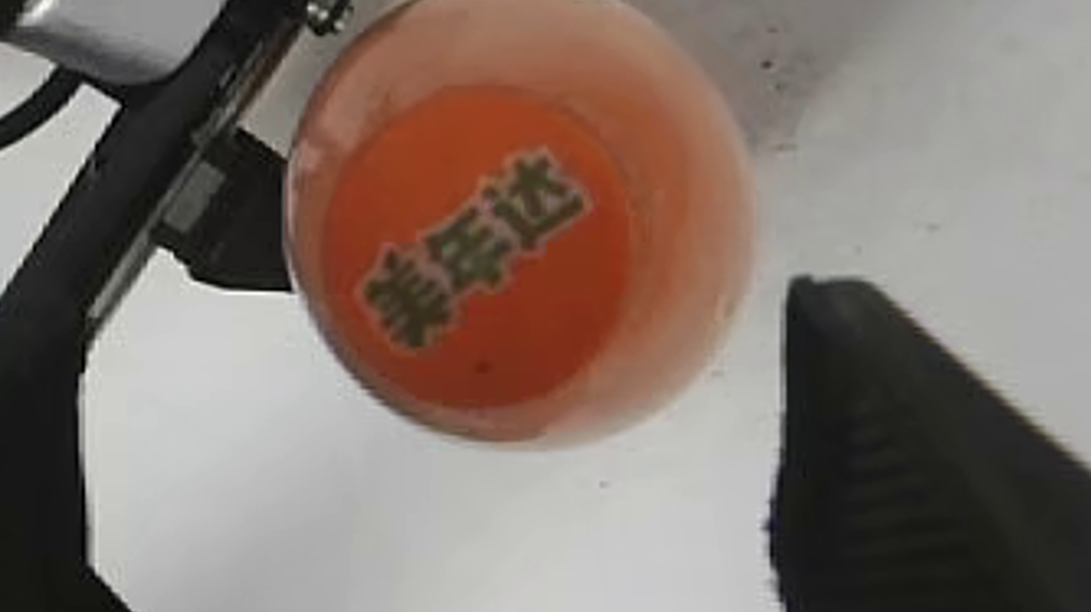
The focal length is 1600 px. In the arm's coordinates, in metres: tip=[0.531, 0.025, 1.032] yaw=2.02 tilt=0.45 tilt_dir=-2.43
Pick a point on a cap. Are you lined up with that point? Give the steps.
Cap: pixel (476, 266)
Going straight down, the gripper lands at: (462, 356)
Error right in the picture ≈ 0.002 m
Error up in the picture ≈ 0.008 m
Picture right, in the arm's axes = (cos(yaw), sin(yaw)) = (cos(2.02), sin(2.02)) = (-0.434, 0.901)
Picture up, in the arm's axes = (-sin(yaw), cos(yaw)) = (-0.901, -0.434)
Move = error right × picture right + error up × picture up = 0.002 × (-0.434, 0.901) + 0.008 × (-0.901, -0.434) = (-0.008, -0.002) m
Target = tip + move = (0.531, 0.025) + (-0.008, -0.002) = (0.523, 0.023) m
Distance to move = √((-0.008)² + (-0.002)²) = 0.008 m
Lined up (within 0.02 m)? 0.008 < 0.02, so yes
